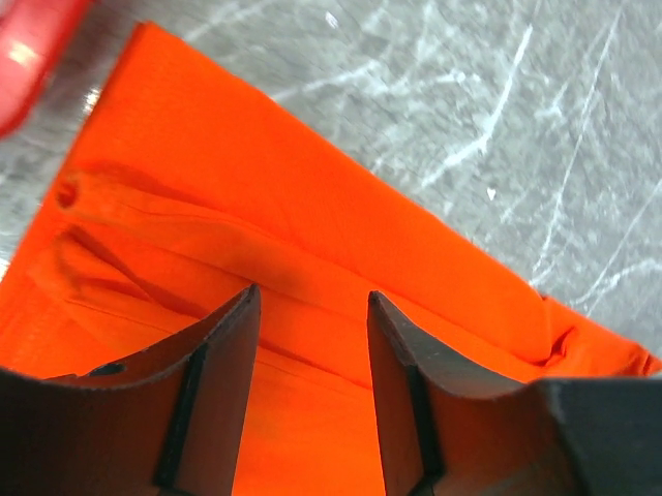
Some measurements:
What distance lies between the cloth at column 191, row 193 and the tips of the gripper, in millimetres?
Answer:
100 millimetres
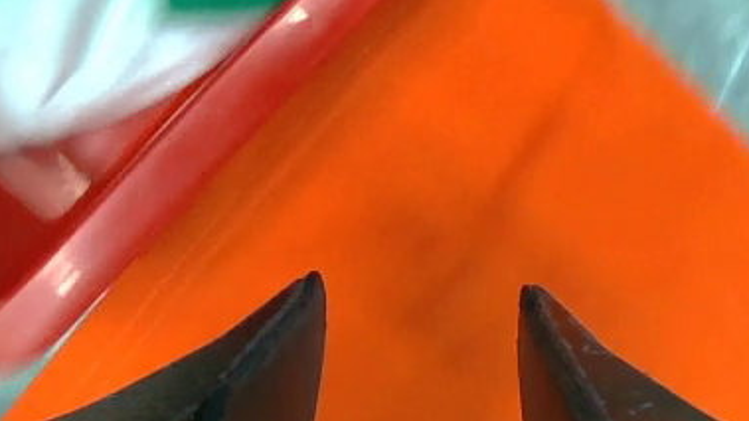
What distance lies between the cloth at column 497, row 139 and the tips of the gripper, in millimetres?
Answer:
112 millimetres
